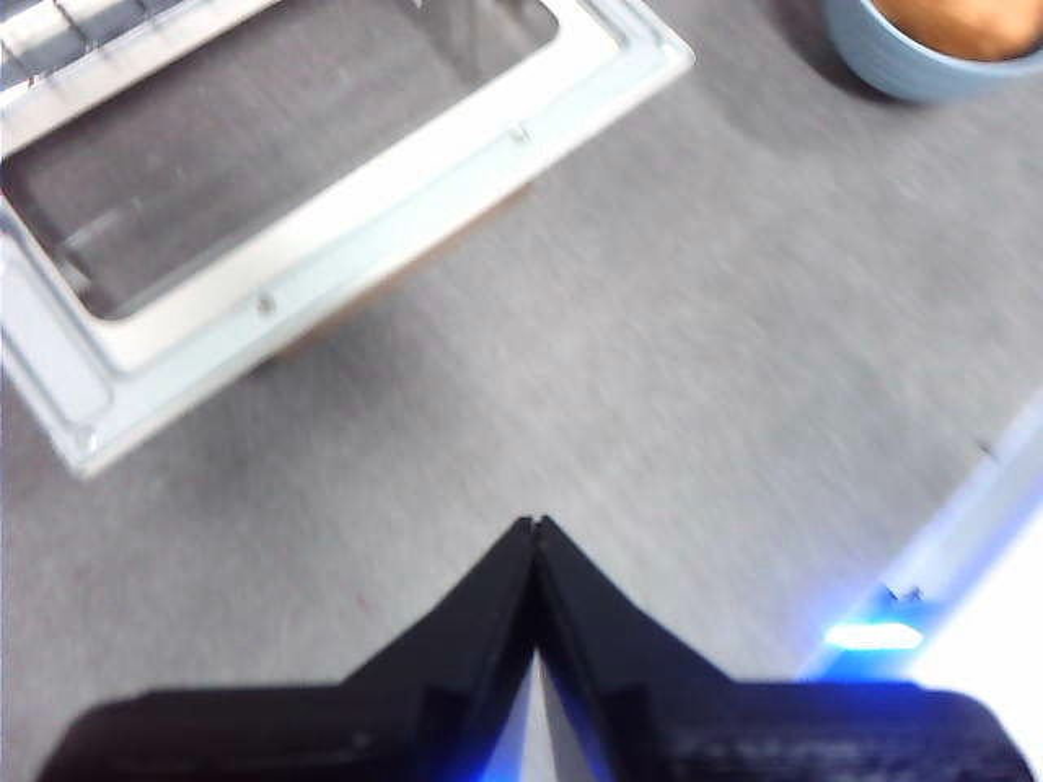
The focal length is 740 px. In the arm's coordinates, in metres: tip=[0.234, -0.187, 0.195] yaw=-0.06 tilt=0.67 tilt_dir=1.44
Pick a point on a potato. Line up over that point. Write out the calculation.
Potato: at (962, 28)
Going straight down, the gripper lands at: (512, 603)
Error right in the image ≈ 0.205 m
Error up in the image ≈ 0.252 m
Image right, in the arm's axes = (cos(yaw), sin(yaw)) = (cos(-0.06), sin(-0.06)) = (0.998, -0.060)
Image up, in the arm's axes = (-sin(yaw), cos(yaw)) = (0.060, 0.998)
Move = error right * image right + error up * image up = 0.205 * (0.998, -0.060) + 0.252 * (0.060, 0.998) = (0.220, 0.239) m
Goal = tip + move = (0.234, -0.187) + (0.220, 0.239) = (0.454, 0.052) m
Distance to move = sqrt(0.220^2 + 0.239^2) = 0.325 m
Lined up before the move (within 0.02 m)? 0.325 >= 0.02, so no
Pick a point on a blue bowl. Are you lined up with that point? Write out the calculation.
Blue bowl: at (900, 65)
Going straight down, the gripper lands at: (512, 603)
Error right in the image ≈ 0.173 m
Error up in the image ≈ 0.230 m
Image right, in the arm's axes = (cos(yaw), sin(yaw)) = (cos(-0.06), sin(-0.06)) = (0.998, -0.060)
Image up, in the arm's axes = (-sin(yaw), cos(yaw)) = (0.060, 0.998)
Move = error right * image right + error up * image up = 0.173 * (0.998, -0.060) + 0.230 * (0.060, 0.998) = (0.186, 0.219) m
Goal = tip + move = (0.234, -0.187) + (0.186, 0.219) = (0.420, 0.032) m
Distance to move = sqrt(0.186^2 + 0.219^2) = 0.287 m
Lined up (within 0.02 m)? 0.287 >= 0.02, so no
